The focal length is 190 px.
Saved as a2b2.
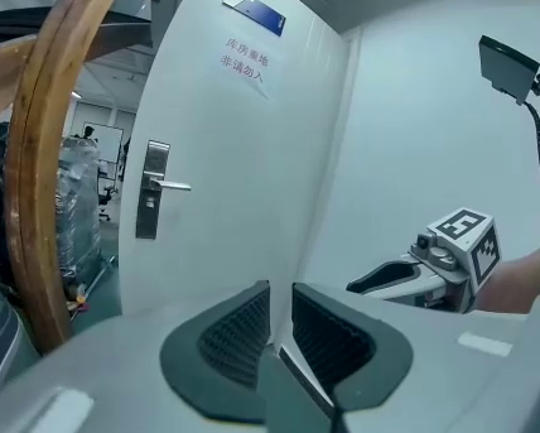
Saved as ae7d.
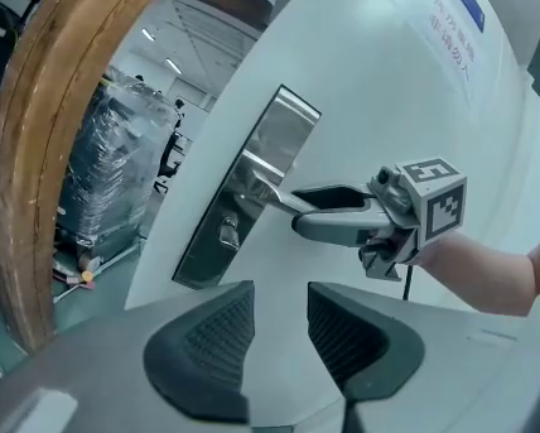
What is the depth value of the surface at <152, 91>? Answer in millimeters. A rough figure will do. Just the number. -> 695
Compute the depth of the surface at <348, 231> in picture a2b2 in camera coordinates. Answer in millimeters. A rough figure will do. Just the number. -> 849
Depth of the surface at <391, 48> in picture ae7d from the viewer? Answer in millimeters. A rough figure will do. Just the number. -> 207
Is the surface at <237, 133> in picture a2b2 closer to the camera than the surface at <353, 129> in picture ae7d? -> No
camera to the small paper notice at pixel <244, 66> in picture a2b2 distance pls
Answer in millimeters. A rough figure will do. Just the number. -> 587
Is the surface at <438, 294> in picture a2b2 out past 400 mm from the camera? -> No
